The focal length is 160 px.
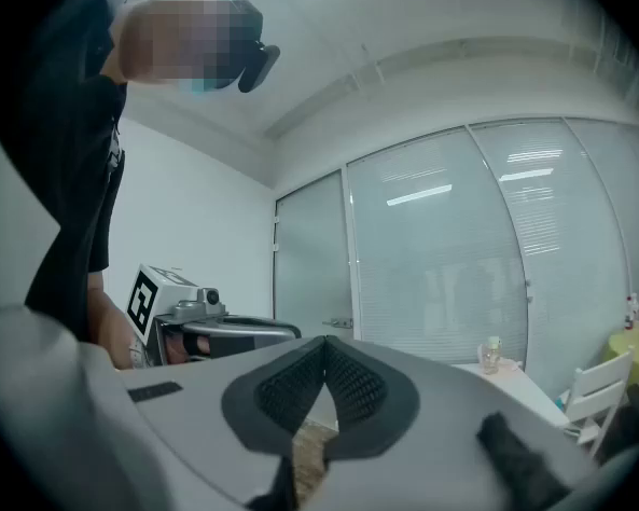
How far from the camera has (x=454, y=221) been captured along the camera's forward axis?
854 mm

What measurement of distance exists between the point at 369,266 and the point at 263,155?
81.20 inches

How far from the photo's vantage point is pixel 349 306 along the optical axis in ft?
3.904

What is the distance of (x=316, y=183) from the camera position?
1.611 metres

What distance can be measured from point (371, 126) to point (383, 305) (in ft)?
5.373

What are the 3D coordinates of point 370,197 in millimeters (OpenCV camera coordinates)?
(406, -466, 1237)

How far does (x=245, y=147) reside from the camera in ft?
5.942

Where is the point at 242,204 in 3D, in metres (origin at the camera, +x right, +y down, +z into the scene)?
(-0.831, -0.556, 1.639)

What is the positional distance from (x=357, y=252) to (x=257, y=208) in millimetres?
1243

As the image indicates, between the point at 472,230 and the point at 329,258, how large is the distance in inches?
41.97

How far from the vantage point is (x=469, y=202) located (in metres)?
0.801

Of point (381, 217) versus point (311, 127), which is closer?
point (381, 217)

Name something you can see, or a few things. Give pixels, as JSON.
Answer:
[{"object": "small bottle", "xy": [494, 355]}]

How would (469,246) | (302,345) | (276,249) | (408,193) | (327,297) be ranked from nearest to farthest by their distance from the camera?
(302,345), (469,246), (408,193), (327,297), (276,249)

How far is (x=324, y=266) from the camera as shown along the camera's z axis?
4.532 ft

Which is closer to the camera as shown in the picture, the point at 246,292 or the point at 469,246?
the point at 469,246

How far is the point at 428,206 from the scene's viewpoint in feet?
3.173

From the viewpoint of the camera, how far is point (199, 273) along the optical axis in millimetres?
1227
